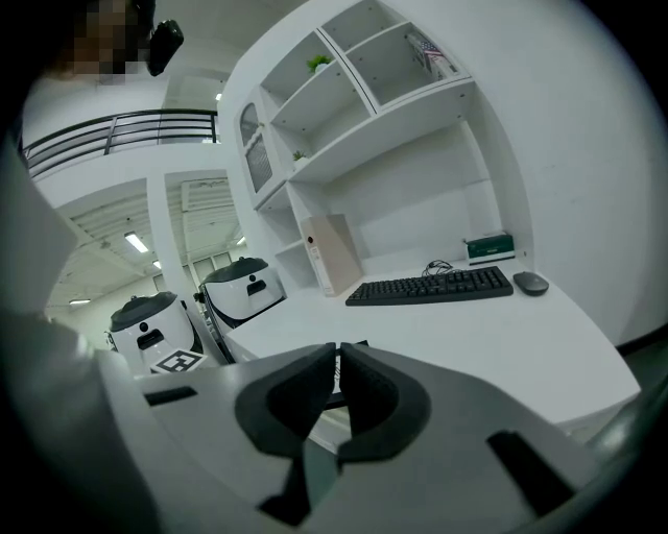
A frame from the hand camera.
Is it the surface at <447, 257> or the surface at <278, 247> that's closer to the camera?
The surface at <447, 257>
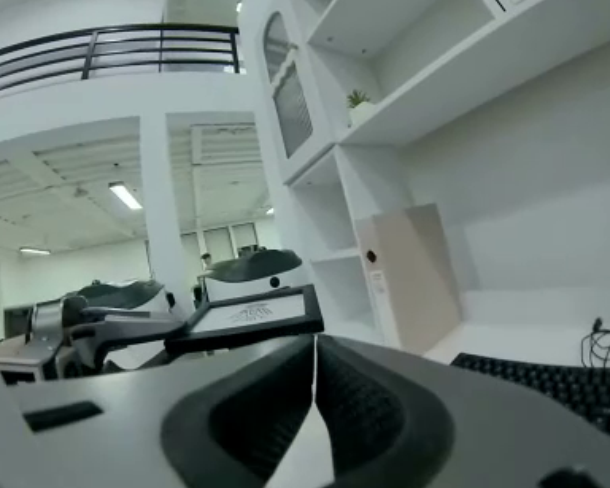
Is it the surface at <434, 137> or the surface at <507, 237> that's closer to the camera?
The surface at <507, 237>
